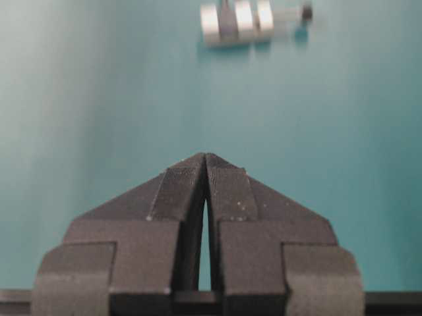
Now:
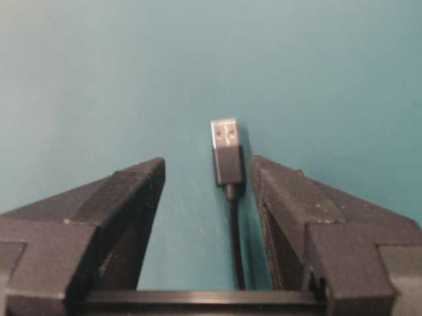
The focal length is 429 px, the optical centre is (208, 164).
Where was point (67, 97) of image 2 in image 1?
hidden
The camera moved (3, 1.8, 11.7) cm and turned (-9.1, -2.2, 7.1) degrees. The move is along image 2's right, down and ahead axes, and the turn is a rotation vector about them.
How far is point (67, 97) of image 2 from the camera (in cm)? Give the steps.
In image 1: hidden, so can't triangulate
Estimated depth ~ 22.2 cm
